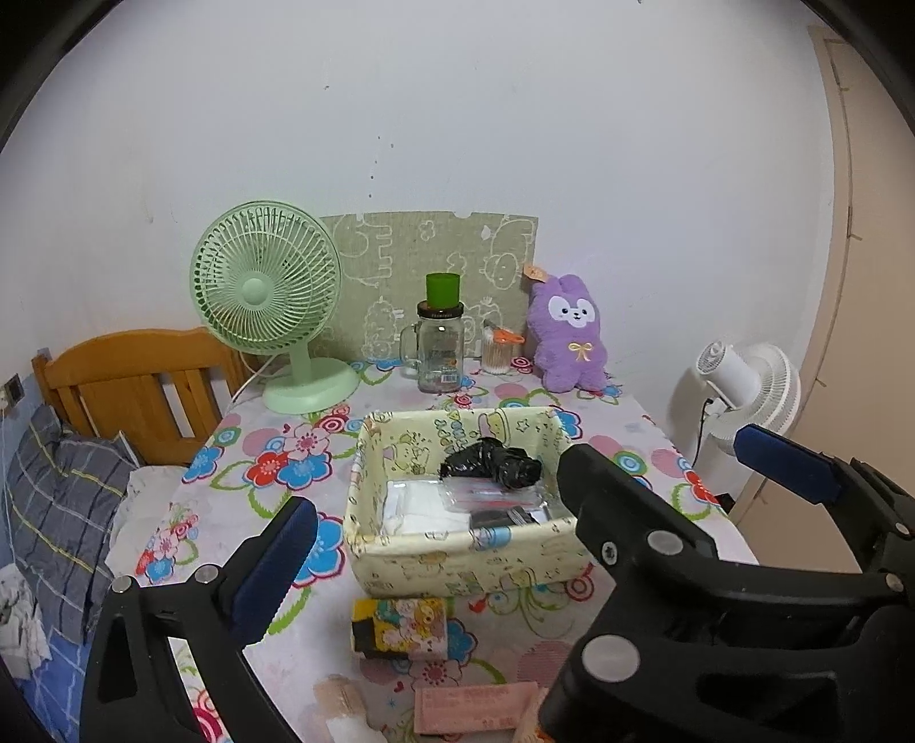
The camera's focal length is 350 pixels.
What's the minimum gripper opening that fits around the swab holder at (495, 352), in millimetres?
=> around 67 millimetres
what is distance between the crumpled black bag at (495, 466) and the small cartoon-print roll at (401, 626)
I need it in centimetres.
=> around 16.9 centimetres
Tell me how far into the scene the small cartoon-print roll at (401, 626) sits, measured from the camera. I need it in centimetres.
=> around 22.7 centimetres
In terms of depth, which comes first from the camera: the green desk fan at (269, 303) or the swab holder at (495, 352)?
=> the green desk fan
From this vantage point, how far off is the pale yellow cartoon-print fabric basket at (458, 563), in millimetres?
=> around 238 millimetres
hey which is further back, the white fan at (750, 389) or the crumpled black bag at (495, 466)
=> the white fan
